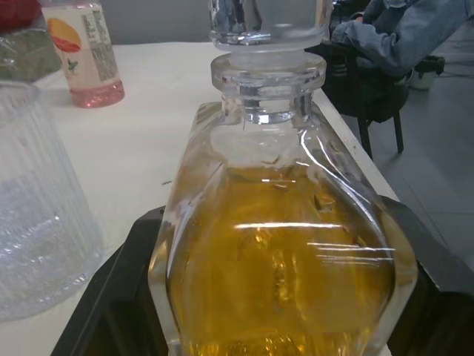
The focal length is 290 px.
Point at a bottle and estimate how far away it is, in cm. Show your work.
Pixel: (76, 22)
Opposite edges: (59, 57), (110, 43)
Span in pixels = sqrt((110 - 59)**2 + (57 - 43)**2) = 53 px
Real span ~ 5.9 cm
Distance = focal length * real span / span in pixels = 290 * 5.9 / 53 = 32.3 cm
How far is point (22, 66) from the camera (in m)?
0.422
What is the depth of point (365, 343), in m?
0.066
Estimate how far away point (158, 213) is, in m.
0.081
